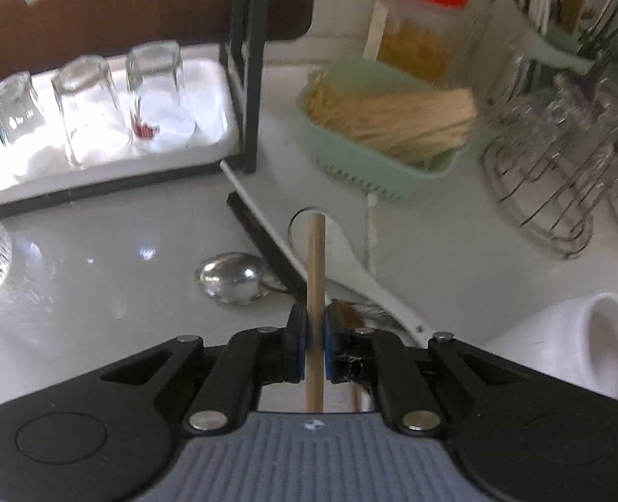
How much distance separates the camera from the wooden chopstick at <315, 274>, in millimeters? about 136 mm
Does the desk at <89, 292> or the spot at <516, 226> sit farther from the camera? the spot at <516, 226>
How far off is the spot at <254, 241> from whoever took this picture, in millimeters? about 263 mm
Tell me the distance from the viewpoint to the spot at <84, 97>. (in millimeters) about 241 mm
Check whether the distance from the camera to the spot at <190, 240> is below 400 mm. yes
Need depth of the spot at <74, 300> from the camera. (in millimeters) about 230 mm
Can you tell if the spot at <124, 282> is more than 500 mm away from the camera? no
